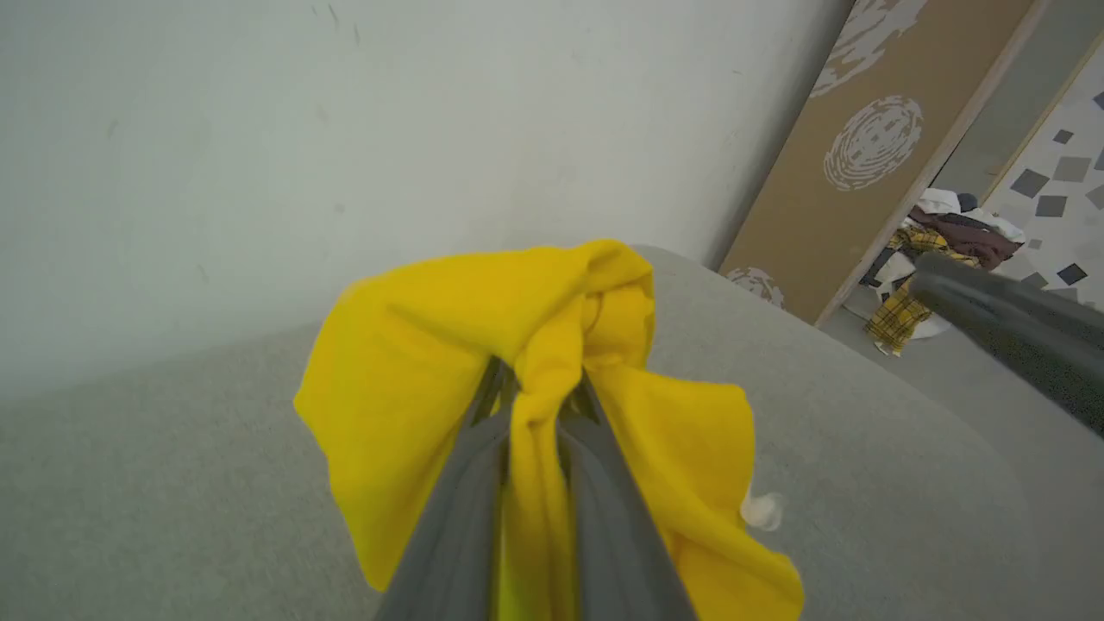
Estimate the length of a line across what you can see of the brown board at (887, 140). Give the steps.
Physical span ≈ 25.8 cm
Opposite edges: (812, 91), (936, 172)
Span in pixels = √((936 − 812)² + (172 − 91)²) = 148 px
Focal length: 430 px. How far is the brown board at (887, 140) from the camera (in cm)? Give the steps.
Depth = focal length × physical span / span in pixels = 430 × 25.8 / 148 = 75.0 cm
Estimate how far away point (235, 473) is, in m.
0.229
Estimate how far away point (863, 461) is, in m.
0.328
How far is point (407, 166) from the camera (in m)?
0.432
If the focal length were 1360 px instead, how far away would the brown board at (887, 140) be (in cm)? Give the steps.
Depth = focal length × physical span / span in pixels = 1360 × 25.8 / 148 = 237.1 cm
